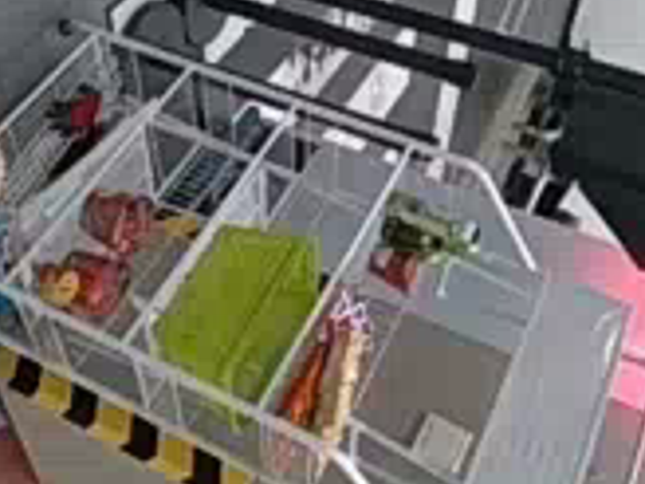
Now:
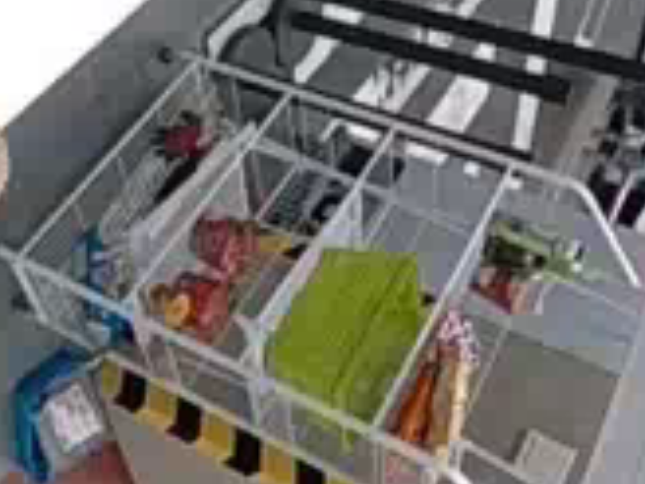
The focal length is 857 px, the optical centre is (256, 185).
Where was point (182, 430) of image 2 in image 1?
[78, 415]
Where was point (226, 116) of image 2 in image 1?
[127, 92]
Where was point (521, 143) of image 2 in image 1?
[439, 132]
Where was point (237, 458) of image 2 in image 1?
[134, 443]
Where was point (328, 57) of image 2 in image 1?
[241, 37]
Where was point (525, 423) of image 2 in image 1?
[424, 406]
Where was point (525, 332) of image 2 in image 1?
[422, 315]
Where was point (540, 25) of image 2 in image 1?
[462, 16]
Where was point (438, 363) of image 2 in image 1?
[328, 344]
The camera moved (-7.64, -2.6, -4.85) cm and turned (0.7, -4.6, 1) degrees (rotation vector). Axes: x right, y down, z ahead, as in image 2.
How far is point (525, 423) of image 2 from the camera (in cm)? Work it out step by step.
In image 1: (424, 406)
Lens distortion: small
Corrected for the turn = (424, 406) rotated by (-0.7, 4.6, -1) degrees = (501, 418)
Disparity in x = 501 - 525 = -24 px
Pixels from centre = 501 - 256 = 245 px
Depth = (focal length * move right - pixels from centre * move ahead) / disparity = (857 * (-7.64) - 245 * (-4.85)) / (-24) = (-6547.48 - (-1188.25)) / (-24) = -5359.23 / (-24) = 223.3 cm
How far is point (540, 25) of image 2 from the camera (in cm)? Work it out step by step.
In image 1: (462, 16)
Lens distortion: small
Corrected for the turn = (462, 16) rotated by (-0.7, 4.6, -1) degrees = (533, 19)
Disparity in x = 533 - 540 = -7 px, too small to triangulate
Depth by eye ~ 582.2 cm
